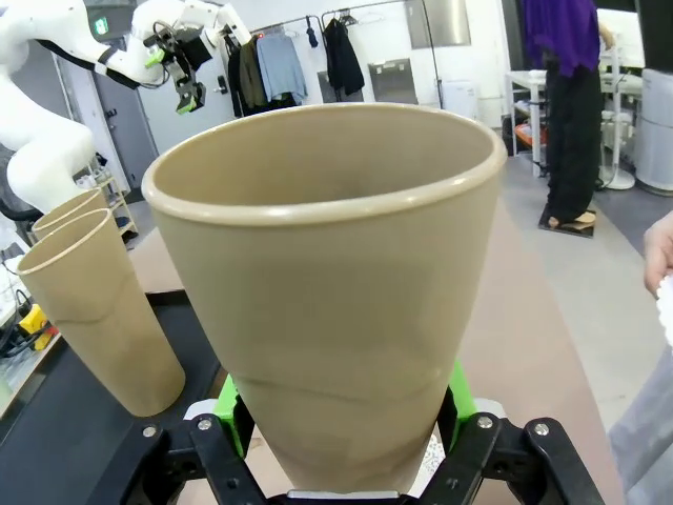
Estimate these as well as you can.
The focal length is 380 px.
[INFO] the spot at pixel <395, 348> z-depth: 0.07 metres
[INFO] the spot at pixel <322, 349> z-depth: 0.07 metres
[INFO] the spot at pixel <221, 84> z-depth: 3.44 metres
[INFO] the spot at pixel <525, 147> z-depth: 2.76 metres
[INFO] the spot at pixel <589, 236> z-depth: 1.73 metres
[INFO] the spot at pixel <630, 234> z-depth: 1.65 metres
